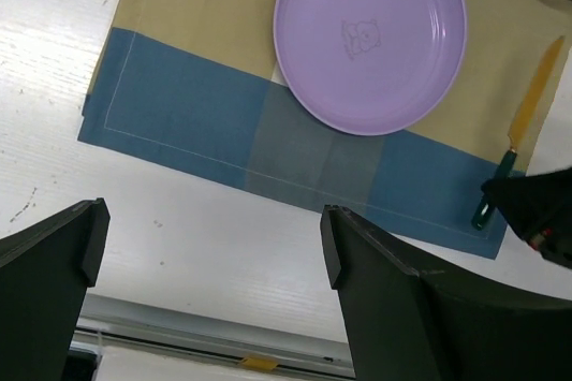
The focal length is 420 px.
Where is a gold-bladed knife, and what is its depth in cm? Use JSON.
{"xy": [523, 118], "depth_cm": 44.7}
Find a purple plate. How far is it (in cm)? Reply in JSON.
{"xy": [370, 17], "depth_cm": 41.9}
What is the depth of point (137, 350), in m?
0.417
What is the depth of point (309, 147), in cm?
42.7
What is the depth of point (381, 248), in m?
0.101
